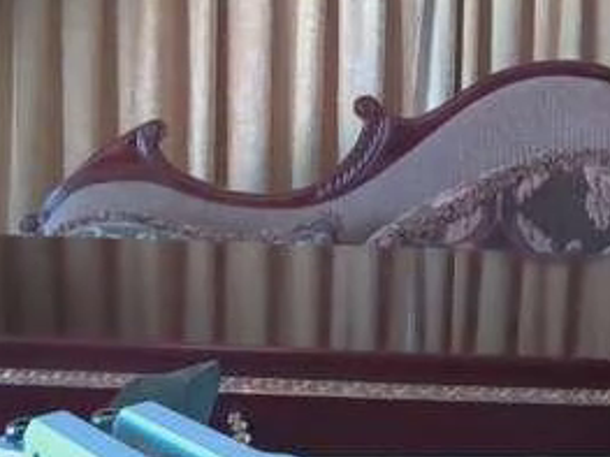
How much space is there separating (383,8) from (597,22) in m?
0.687

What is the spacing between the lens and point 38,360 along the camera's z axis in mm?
809

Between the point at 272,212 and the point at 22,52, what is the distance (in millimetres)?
1171

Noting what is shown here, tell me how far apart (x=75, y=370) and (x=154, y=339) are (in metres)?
0.070

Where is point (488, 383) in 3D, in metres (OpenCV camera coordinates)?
(0.157, 0.132, 0.771)

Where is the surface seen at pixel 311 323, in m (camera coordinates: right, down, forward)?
(0.008, 0.088, 0.857)

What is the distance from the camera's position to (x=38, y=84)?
2.997m

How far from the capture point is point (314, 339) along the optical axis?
811 millimetres

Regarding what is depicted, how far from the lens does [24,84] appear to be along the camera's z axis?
3.001 meters

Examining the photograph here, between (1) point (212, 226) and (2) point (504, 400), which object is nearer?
(2) point (504, 400)

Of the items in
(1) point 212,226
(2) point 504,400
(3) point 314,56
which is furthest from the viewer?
(3) point 314,56

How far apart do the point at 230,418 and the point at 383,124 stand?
1.676m

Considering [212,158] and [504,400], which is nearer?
[504,400]

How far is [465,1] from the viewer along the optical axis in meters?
2.800

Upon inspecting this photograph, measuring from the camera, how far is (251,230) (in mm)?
2261

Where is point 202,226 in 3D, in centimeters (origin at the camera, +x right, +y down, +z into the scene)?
(-24.7, -0.9, 229.3)

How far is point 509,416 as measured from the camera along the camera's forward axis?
0.774 meters

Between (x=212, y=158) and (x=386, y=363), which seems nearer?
(x=386, y=363)

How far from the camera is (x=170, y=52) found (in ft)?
9.590

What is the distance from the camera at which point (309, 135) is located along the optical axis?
2.920 m

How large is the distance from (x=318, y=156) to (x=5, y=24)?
1.087 m

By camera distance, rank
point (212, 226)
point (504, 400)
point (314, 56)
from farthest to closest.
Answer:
point (314, 56)
point (212, 226)
point (504, 400)

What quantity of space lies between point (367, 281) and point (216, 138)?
1998 mm
